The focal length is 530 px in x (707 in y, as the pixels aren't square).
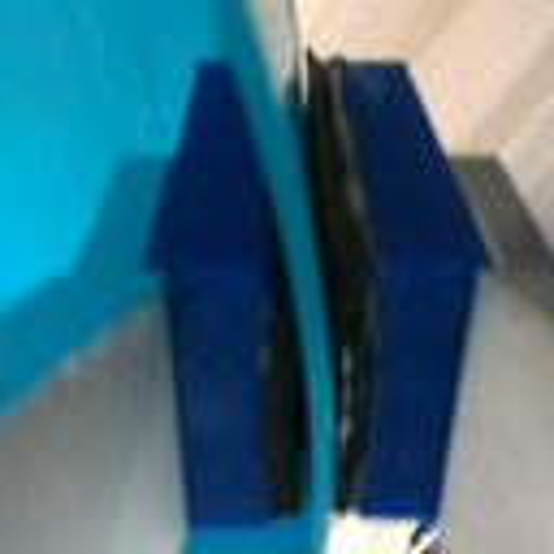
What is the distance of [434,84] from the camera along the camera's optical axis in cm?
42.1

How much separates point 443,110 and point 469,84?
2.4 cm

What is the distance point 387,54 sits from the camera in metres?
0.40

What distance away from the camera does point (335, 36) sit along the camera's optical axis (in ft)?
1.27

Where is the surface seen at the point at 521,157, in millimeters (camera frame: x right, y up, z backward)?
(209, 76, -464)

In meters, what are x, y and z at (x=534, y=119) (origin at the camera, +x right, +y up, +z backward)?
(0.215, 0.099, -0.453)

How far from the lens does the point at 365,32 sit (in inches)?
15.46

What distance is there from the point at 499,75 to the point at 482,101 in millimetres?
19

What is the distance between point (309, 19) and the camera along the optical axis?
0.38 m

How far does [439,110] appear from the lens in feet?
1.41

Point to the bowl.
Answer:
(88,153)

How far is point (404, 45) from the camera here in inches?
15.87

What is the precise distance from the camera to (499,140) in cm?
45.3
